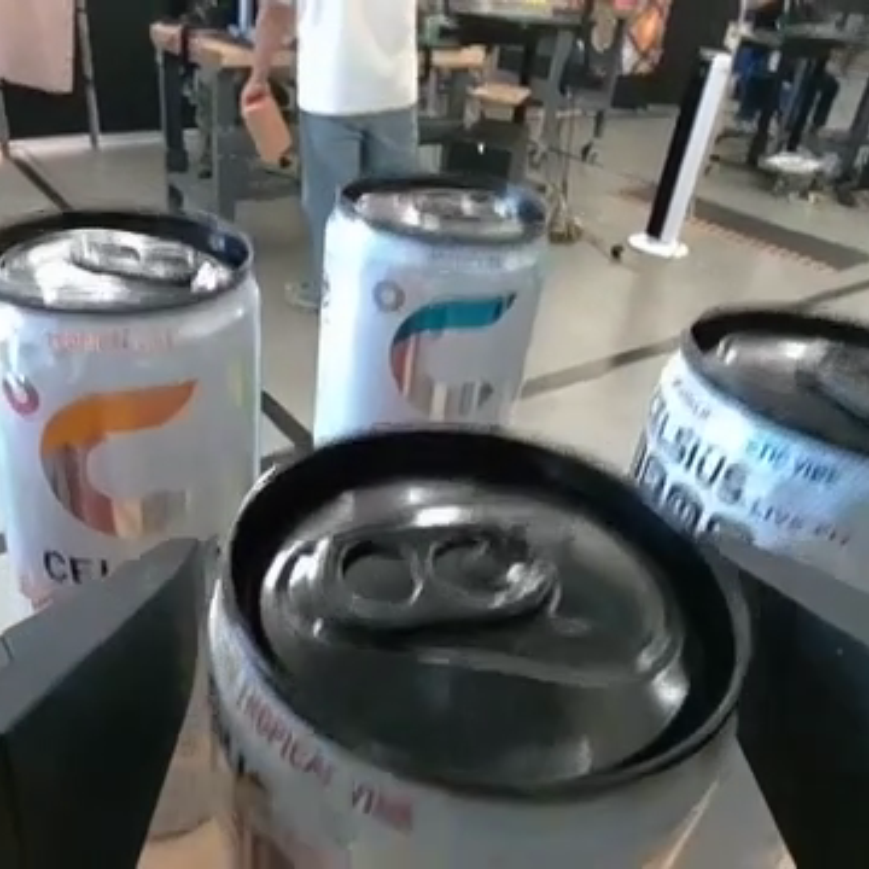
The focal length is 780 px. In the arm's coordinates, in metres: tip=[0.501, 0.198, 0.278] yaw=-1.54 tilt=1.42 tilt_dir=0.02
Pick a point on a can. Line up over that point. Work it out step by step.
Can: at (469, 633)
Where the gripper would land: (449, 577)
Gap right in the picture: about -0.001 m
Gap up in the picture: about -0.022 m
Picture right, in the arm's axes = (cos(yaw), sin(yaw)) = (cos(-1.54), sin(-1.54)) = (0.031, -1.000)
Picture up, in the arm's axes = (-sin(yaw), cos(yaw)) = (1.000, 0.031)
Move = gap right * picture right + gap up * picture up = -0.001 * (0.031, -1.000) + (-0.022) * (1.000, 0.031) = (-0.022, 0.000) m
New position = tip + move = (0.501, 0.198) + (-0.022, 0.000) = (0.479, 0.198) m
Distance to move = sqrt((-0.022)^2 + 0.000^2) = 0.022 m
Lined up to begin with (within 0.02 m)? 0.022 >= 0.02, so no
